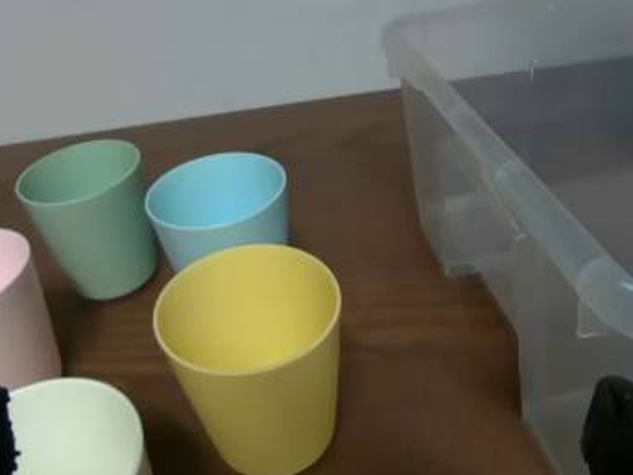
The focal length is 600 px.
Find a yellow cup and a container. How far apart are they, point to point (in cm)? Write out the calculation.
Yellow cup: pixel (248, 309), depth ≈ 28.5 cm
Container: pixel (580, 257), depth ≈ 16.8 cm
Gap in the image plane ≈ 10.7 cm
Depth gap = 28.5 − 16.8 = 11.7 cm
Straight-line distance = √(gap in the image plane² + depth gap²) = √(10.7² + 11.7²) = 15.9 cm
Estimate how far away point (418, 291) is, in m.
0.357
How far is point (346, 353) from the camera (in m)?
0.323
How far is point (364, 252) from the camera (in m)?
0.395
